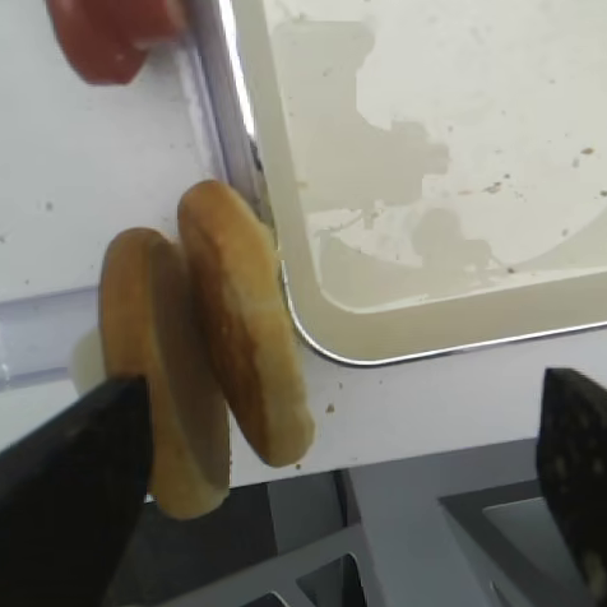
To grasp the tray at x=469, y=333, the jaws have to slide right.
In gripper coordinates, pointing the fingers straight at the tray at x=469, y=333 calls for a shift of 0.046 metres right and 0.032 metres down.
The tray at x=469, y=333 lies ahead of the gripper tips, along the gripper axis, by 0.097 metres.
